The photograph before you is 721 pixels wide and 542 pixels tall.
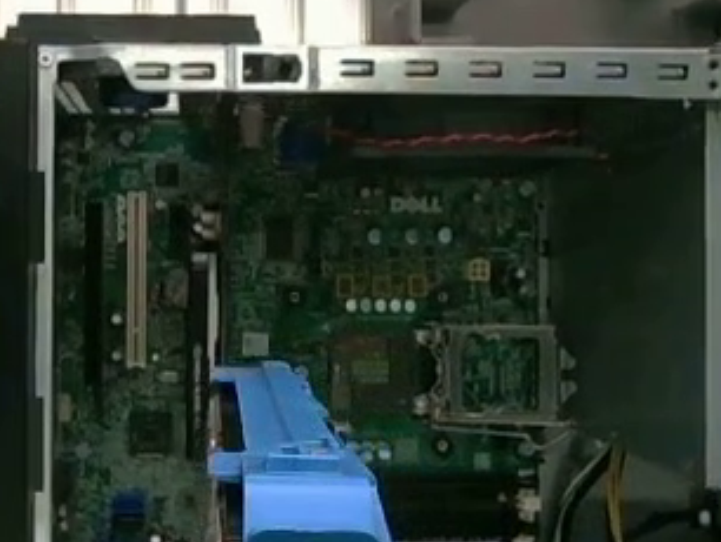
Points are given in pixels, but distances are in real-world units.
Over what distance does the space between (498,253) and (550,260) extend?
2.8 cm

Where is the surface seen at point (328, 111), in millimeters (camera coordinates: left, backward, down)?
(12, -338, -58)

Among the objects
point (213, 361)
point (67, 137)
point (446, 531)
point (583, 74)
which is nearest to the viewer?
point (583, 74)

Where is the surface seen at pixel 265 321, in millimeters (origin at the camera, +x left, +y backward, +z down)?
(48, -467, 25)

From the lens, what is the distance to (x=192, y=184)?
0.458 meters

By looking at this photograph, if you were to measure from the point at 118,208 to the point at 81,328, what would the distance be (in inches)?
2.45

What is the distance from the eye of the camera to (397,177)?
478 mm

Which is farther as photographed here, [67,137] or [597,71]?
[67,137]

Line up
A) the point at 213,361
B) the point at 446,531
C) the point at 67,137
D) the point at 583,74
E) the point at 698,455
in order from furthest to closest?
the point at 446,531 → the point at 67,137 → the point at 213,361 → the point at 698,455 → the point at 583,74

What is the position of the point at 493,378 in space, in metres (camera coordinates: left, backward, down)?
(-0.065, -0.487, 0.054)

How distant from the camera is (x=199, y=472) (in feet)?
1.513

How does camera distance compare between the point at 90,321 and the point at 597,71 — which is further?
the point at 90,321

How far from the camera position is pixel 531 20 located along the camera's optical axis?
0.500 metres

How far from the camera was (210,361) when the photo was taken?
0.392 metres

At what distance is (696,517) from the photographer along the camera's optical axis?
0.516 meters

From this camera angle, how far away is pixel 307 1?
1.593 ft

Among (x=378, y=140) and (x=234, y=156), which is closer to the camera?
(x=378, y=140)

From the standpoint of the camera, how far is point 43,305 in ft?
0.990

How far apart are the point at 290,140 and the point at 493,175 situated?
0.105m

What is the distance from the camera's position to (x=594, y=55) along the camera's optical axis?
33.0 cm

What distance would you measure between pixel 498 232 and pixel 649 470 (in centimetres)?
15.0

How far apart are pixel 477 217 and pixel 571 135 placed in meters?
0.142

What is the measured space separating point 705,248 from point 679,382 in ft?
0.177
